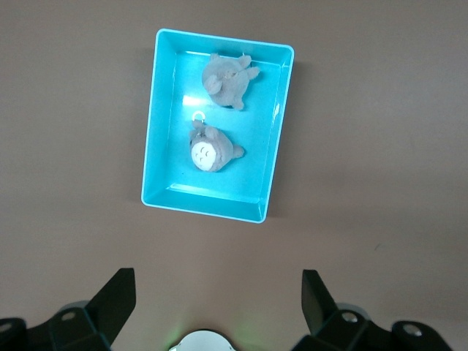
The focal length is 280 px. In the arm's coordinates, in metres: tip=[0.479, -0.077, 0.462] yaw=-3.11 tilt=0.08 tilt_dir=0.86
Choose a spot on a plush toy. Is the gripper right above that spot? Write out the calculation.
Plush toy: pixel (227, 76)
Going straight down, the gripper lands at: (242, 176)
Error right in the picture ~ -0.022 m
Error up in the picture ~ 0.196 m
Picture right, in the arm's axes = (cos(yaw), sin(yaw)) = (cos(-3.11), sin(-3.11)) = (-1.000, -0.032)
Picture up, in the arm's axes = (-sin(yaw), cos(yaw)) = (0.032, -1.000)
Move = error right * picture right + error up * picture up = -0.022 * (-1.000, -0.032) + 0.196 * (0.032, -1.000) = (0.028, -0.195) m
Goal = tip + move = (0.479, -0.077) + (0.028, -0.195) = (0.507, -0.272) m
Length of the move = sqrt(0.028**2 + (-0.195)**2) = 0.197 m
Lined up (within 0.02 m)? 0.197 >= 0.02, so no
